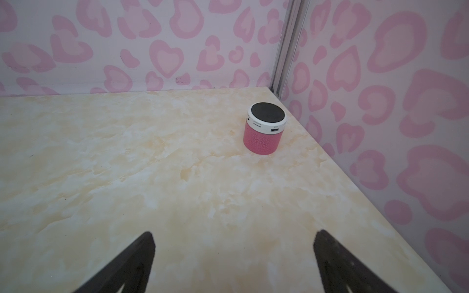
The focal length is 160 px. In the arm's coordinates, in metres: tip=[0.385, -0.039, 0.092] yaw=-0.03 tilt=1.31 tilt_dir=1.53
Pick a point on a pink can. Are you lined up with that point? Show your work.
Pink can: at (266, 120)
Where the gripper would land if lowered vertically: (224, 279)
Gap right in the picture ~ 0.053 m
Gap up in the picture ~ 0.165 m
Picture right, in the arm's axes = (cos(yaw), sin(yaw)) = (cos(-0.03), sin(-0.03)) = (1.000, -0.030)
Picture up, in the arm's axes = (-sin(yaw), cos(yaw)) = (0.030, 1.000)
Move = gap right * picture right + gap up * picture up = 0.053 * (1.000, -0.030) + 0.165 * (0.030, 1.000) = (0.058, 0.163) m
Target = tip + move = (0.385, -0.039) + (0.058, 0.163) = (0.443, 0.124) m
Distance to move = sqrt(0.058**2 + 0.163**2) = 0.173 m
Lined up (within 0.02 m)? 0.173 >= 0.02, so no
